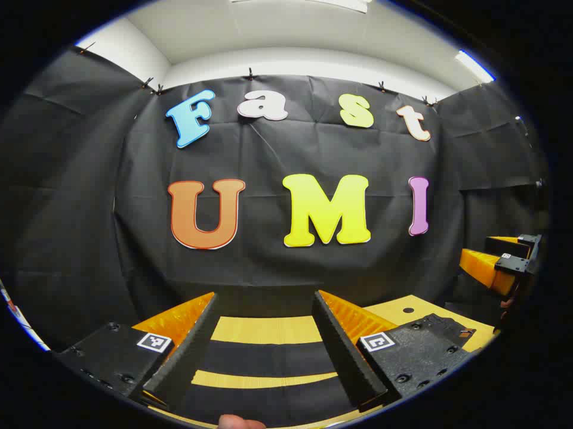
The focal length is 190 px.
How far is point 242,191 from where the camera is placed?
2.277 ft

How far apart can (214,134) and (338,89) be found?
0.701 m

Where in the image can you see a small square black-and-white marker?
(154, 342)

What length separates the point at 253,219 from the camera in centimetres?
68.3

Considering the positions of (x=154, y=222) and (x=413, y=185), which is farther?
(x=413, y=185)

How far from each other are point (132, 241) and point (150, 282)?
22.1 cm

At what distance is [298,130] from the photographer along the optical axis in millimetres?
742

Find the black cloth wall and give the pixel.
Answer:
(68,208)

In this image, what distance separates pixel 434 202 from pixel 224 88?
127.4 cm

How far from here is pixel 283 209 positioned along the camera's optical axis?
2.287 feet

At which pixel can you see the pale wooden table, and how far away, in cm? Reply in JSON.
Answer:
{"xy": [271, 329], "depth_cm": 56.8}

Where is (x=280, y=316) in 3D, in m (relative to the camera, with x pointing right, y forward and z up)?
(-0.014, 0.660, -0.458)

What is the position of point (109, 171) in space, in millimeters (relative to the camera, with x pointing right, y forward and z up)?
(-793, 563, 231)

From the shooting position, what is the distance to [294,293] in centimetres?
66.8

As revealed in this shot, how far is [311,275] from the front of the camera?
679mm

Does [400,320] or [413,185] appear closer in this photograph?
[400,320]

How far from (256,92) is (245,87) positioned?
8.2cm

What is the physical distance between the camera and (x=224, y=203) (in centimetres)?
68.2

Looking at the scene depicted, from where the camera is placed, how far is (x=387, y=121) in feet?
2.610

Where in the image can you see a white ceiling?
(271, 29)
